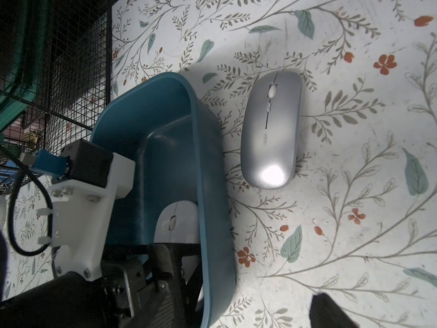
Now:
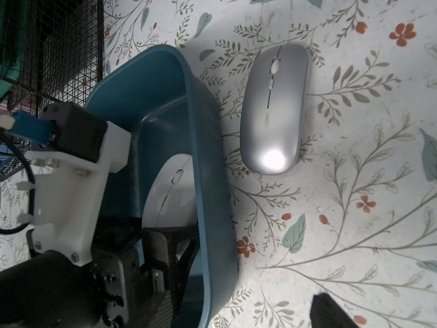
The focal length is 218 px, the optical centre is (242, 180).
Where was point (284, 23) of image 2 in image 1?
[280, 51]
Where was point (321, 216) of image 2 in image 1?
[316, 227]
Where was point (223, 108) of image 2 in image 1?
[225, 127]
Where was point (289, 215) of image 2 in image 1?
[287, 227]
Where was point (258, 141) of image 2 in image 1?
[257, 159]
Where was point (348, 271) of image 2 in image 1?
[342, 279]
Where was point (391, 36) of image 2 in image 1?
[375, 65]
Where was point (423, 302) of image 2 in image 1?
[410, 307]
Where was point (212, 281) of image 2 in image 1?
[212, 288]
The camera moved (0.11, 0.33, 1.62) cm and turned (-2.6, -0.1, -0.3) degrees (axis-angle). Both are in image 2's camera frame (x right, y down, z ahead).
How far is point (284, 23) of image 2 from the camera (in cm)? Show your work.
Same point in image 1: (280, 51)
Lens distortion: small, but non-square pixels can throw off triangulation
Depth by eye ~ 21.6 cm
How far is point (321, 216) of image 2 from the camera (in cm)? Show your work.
Same point in image 1: (316, 227)
Lens distortion: small
Corrected for the turn = (316, 227) rotated by (2.6, 0.1, 0.3) degrees = (316, 217)
Parallax in x = 316 - 321 = -5 px, too small to triangulate
Depth by eye ~ 18.2 cm
